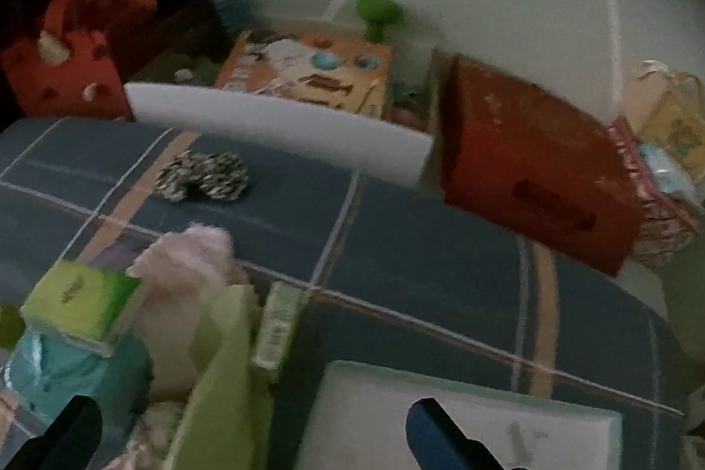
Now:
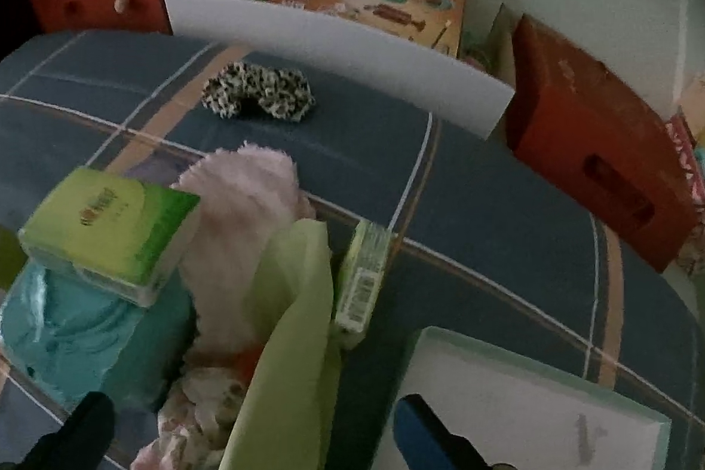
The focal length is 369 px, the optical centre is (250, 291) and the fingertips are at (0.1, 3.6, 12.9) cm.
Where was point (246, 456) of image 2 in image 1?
[185, 463]
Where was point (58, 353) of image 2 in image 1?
[51, 391]
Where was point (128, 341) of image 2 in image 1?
[99, 381]
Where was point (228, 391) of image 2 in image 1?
[175, 418]
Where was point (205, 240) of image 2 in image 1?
[159, 305]
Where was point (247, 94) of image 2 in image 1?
[191, 181]
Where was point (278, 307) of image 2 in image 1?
[210, 354]
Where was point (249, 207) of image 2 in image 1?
[192, 278]
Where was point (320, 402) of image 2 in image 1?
[249, 424]
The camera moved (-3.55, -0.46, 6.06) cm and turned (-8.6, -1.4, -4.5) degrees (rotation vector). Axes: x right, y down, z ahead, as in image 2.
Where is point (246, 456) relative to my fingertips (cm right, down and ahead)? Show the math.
Same point in image 1: (185, 463)
Lens distortion: too large to triangulate
Depth ≈ 13.5 cm
Right of the camera ≈ -0.2 cm
Down from the camera ≈ 6.5 cm
From the fingertips = (right, down, depth) - fingertips = (-0.2, 6.5, 13.5) - (0.1, 3.6, 12.9) = (-0.3, 2.9, 0.6) cm
Would the fingertips close on that exact spot? no
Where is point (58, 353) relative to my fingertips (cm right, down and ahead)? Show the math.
Same point in image 1: (51, 391)
Lens distortion: too large to triangulate
Depth ≈ 13.9 cm
Right of the camera ≈ -8.1 cm
Down from the camera ≈ 2.6 cm
From the fingertips = (right, down, depth) - fingertips = (-8.1, 2.6, 13.9) - (0.1, 3.6, 12.9) = (-8.2, -1.0, 1.0) cm
Would the fingertips close on that exact spot? no
